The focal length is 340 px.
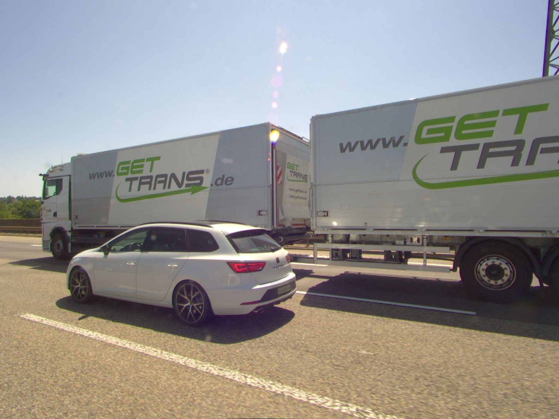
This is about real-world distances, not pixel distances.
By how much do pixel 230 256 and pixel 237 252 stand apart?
10 cm

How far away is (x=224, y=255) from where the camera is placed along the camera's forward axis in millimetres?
4619

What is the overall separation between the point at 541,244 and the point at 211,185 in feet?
22.9

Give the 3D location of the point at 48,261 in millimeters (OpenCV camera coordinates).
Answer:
(-8118, 1761, 11530)

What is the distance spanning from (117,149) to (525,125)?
33.7 ft

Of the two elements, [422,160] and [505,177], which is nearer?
[505,177]

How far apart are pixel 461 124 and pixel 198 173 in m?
6.17

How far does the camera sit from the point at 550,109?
5.80 m

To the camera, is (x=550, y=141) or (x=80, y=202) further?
(x=80, y=202)

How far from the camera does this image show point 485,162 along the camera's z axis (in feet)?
20.2

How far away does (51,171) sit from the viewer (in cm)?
1267

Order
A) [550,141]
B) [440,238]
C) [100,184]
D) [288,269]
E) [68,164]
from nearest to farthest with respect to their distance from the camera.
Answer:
1. [288,269]
2. [550,141]
3. [440,238]
4. [100,184]
5. [68,164]

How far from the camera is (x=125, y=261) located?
17.5 ft

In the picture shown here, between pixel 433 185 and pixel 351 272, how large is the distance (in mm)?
3737

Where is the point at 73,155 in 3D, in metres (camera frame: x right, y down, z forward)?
(-7.37, -1.87, 11.84)

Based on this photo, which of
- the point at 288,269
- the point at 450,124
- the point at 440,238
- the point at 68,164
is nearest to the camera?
the point at 288,269

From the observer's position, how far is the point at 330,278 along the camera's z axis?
8.51 m

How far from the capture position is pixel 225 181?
8555mm

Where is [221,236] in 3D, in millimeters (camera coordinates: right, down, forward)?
(-826, 375, 4803)

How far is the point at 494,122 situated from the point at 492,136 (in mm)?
230

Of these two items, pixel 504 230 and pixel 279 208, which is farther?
pixel 279 208

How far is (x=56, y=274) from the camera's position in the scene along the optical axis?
28.9 ft

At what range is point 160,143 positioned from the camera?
388 inches
